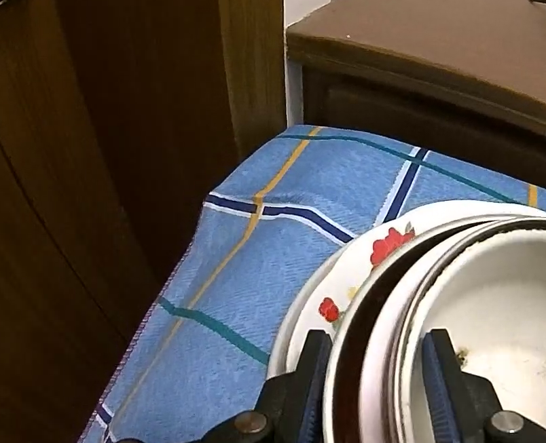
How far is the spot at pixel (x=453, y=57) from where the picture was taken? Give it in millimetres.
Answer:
~269 millimeters
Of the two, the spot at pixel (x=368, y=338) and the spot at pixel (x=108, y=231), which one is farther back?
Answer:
The spot at pixel (x=108, y=231)
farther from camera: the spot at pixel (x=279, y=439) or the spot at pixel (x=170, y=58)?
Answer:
The spot at pixel (x=170, y=58)
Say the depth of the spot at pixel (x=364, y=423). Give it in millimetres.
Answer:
~77 millimeters
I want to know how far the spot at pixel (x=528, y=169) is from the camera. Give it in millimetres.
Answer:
~270 millimeters
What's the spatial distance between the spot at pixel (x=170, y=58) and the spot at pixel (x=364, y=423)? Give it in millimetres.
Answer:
~279 millimeters
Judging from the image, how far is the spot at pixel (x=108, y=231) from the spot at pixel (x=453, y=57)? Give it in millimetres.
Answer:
~432 millimeters
